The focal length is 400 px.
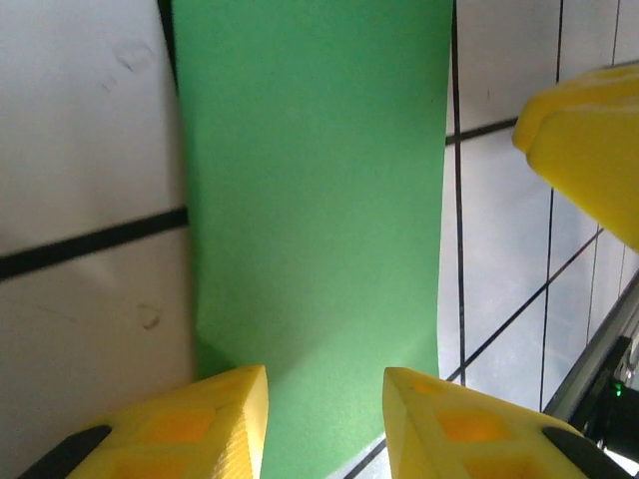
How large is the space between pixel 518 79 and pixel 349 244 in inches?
4.75

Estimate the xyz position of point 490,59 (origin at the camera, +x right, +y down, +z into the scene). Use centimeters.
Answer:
(6.7, -7.1, 15.2)

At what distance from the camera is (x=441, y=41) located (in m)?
0.129

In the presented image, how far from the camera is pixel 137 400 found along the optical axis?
8.0 cm

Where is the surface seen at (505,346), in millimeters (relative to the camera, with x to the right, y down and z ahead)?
(99, 55, 207)

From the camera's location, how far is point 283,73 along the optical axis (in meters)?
0.091

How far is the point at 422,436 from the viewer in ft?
0.204

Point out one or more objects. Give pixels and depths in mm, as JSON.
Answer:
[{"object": "paper", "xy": [310, 200], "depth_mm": 102}]

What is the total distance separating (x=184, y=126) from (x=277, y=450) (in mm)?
87

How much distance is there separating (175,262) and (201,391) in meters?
0.026

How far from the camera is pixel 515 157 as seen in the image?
181 millimetres

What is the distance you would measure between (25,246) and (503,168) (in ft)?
0.570

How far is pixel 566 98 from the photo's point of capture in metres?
0.109

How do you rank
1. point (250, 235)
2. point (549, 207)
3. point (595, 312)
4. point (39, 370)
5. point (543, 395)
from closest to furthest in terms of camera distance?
point (39, 370) → point (250, 235) → point (549, 207) → point (543, 395) → point (595, 312)

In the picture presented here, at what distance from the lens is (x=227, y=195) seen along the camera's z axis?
0.282 ft

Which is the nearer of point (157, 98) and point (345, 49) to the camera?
point (157, 98)

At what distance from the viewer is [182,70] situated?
7.5cm

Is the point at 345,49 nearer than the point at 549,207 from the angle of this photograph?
Yes
